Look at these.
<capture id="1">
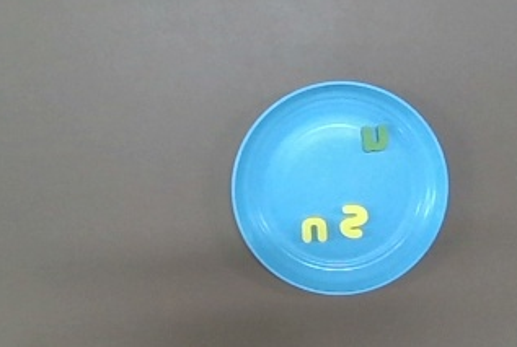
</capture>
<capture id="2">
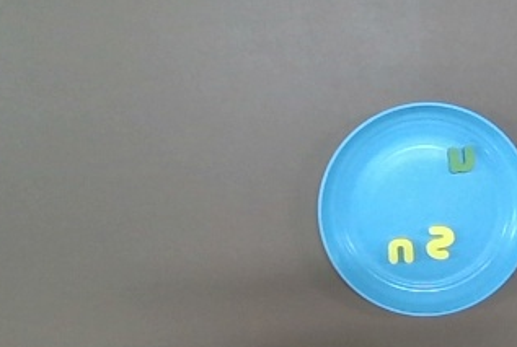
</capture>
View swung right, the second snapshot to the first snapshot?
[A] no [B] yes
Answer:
B
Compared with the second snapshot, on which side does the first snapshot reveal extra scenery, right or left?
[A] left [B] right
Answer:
B
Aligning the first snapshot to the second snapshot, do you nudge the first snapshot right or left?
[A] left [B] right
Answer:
B
